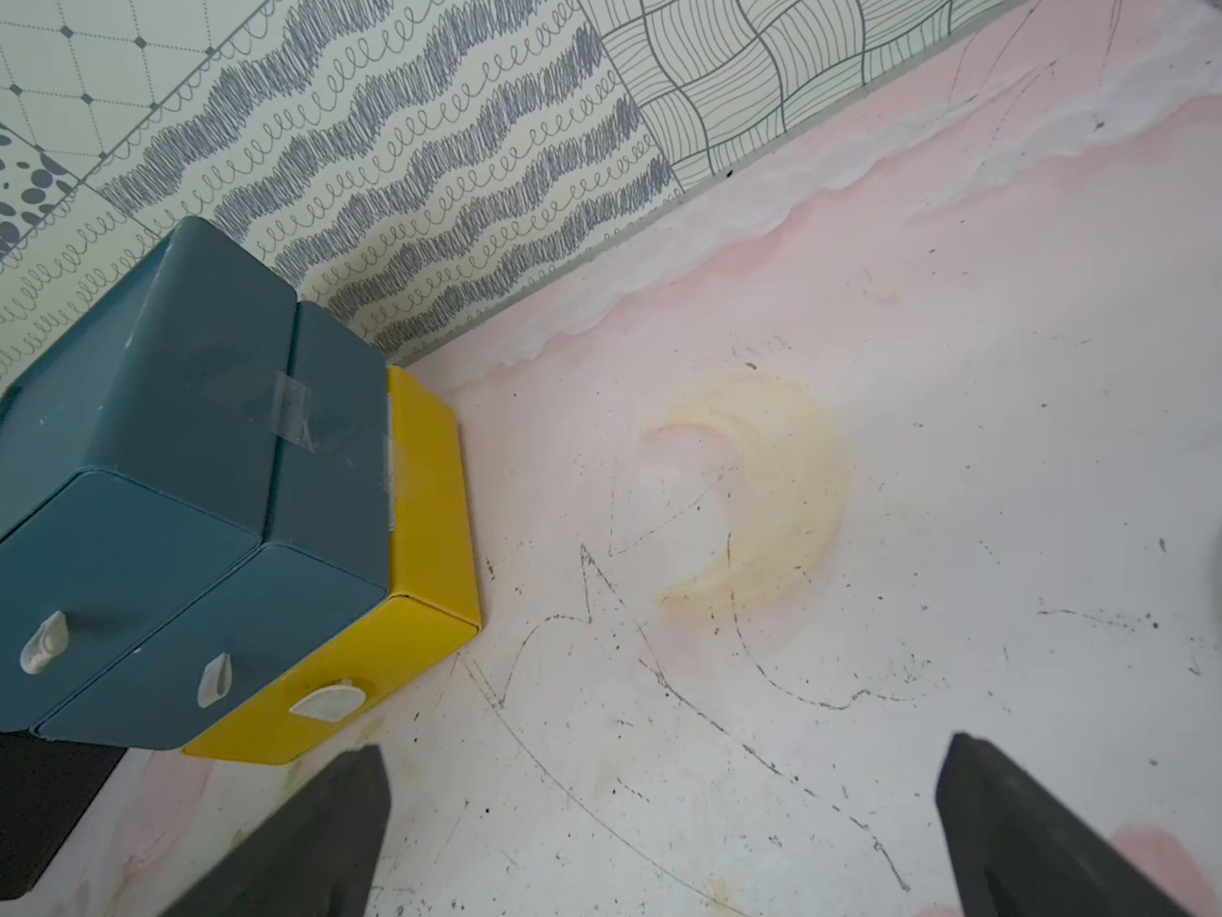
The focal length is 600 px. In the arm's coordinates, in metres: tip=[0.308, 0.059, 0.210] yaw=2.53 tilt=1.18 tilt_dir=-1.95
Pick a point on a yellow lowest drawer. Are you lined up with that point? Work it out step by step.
Yellow lowest drawer: at (424, 623)
Spot straight below the gripper: (902, 872)
Error right in the image ≈ -0.243 m
Error up in the image ≈ 0.119 m
Image right, in the arm's axes = (cos(yaw), sin(yaw)) = (cos(2.53), sin(2.53)) = (-0.819, 0.574)
Image up, in the arm's axes = (-sin(yaw), cos(yaw)) = (-0.574, -0.819)
Move = error right · image right + error up · image up = -0.243 · (-0.819, 0.574) + 0.119 · (-0.574, -0.819) = (0.131, -0.237) m
Target = tip + move = (0.308, 0.059) + (0.131, -0.237) = (0.439, -0.178) m
Length of the move = √(0.131² + (-0.237)²) = 0.271 m
Lined up (within 0.02 m)? 0.271 ≥ 0.02, so no
